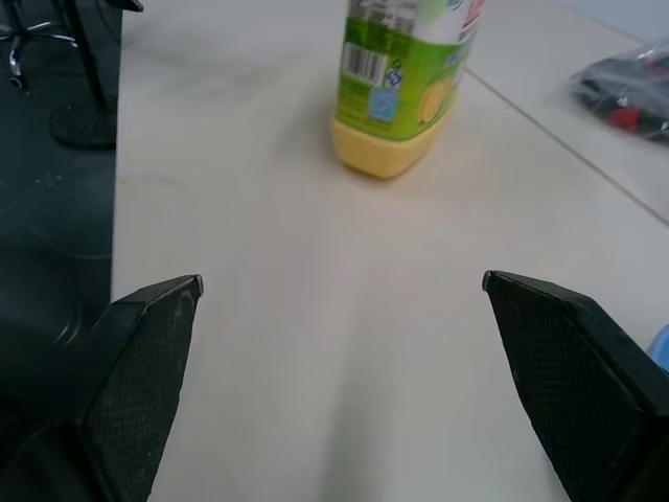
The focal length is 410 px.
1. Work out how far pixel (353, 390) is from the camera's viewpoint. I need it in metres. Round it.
Somewhere near 0.18 metres.
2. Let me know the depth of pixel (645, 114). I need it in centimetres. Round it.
Roughly 35 centimetres.
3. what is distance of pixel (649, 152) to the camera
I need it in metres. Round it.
I'd estimate 0.34 metres.
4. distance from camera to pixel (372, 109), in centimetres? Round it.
Around 24 centimetres.
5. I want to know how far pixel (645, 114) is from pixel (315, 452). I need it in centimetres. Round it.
Looks like 38 centimetres.
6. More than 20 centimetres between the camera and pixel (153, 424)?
No.
